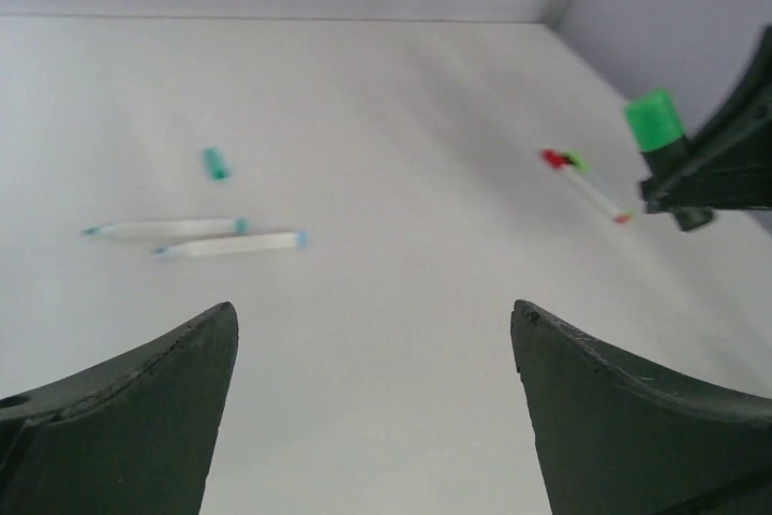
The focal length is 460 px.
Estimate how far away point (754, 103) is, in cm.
27.8
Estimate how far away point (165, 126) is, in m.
0.425
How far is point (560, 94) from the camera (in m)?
0.667
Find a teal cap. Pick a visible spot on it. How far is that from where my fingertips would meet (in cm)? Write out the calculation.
Where the fingertips would meet: pixel (374, 314), depth: about 14.9 cm
Teal cap: pixel (650, 113), depth: about 29.2 cm
Forward = object depth - fingertip depth = 29.2 - 14.9 = 14.3 cm
Right of the fingertips: about 17.5 cm
Down from the fingertips: about -11.1 cm
Distance = sqrt(forward^2 + right^2 + down^2) = sqrt(14.3^2 + 17.5^2 + (-11.1)^2) = 25.2 cm
